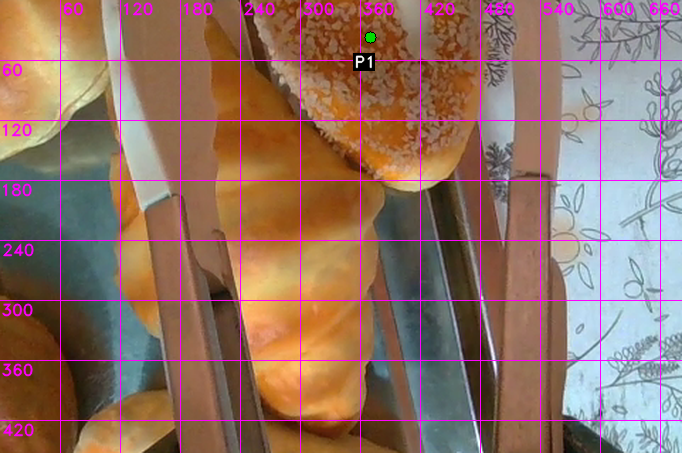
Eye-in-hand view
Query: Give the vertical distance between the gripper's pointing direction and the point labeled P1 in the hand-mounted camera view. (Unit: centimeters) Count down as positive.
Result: -6.0
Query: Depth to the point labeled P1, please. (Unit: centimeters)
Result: 13.8
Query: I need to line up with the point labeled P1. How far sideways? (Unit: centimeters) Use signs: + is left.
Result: 0.1
